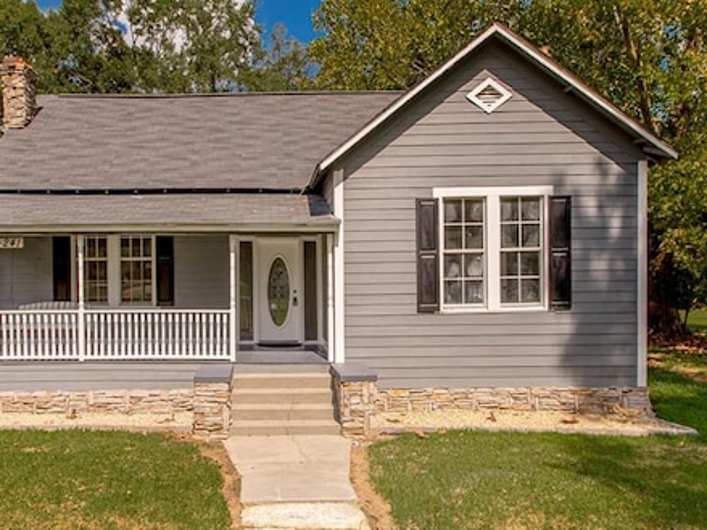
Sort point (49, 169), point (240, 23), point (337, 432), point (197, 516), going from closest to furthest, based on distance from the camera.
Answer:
1. point (197, 516)
2. point (337, 432)
3. point (49, 169)
4. point (240, 23)

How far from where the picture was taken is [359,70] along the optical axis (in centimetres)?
2368

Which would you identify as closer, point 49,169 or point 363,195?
point 363,195

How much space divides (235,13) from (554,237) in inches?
1585

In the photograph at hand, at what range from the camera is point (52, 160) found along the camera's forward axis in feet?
39.1

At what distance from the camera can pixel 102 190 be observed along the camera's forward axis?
36.8ft

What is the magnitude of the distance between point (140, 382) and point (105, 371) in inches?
22.6

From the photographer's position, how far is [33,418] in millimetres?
8815

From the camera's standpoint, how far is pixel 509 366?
9530mm

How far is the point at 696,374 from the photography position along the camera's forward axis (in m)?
13.4

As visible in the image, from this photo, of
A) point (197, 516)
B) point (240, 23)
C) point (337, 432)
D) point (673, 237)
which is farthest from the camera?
point (240, 23)

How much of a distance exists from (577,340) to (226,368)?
5210mm

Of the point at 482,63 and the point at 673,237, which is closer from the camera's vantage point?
the point at 482,63

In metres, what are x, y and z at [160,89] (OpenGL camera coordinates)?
(-12.87, 11.66, -41.03)

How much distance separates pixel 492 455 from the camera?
291 inches

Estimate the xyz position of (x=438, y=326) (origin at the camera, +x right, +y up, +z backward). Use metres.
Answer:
(1.26, -0.92, -9.44)

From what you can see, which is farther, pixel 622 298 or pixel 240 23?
pixel 240 23

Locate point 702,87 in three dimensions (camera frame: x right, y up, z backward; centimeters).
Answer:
(739, 375, -1429)

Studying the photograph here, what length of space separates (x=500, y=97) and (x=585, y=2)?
9138 millimetres

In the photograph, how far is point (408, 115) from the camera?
31.0 feet

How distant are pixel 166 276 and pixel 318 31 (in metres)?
18.6

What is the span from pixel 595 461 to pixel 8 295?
1023cm

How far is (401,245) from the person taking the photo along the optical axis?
9.46 metres
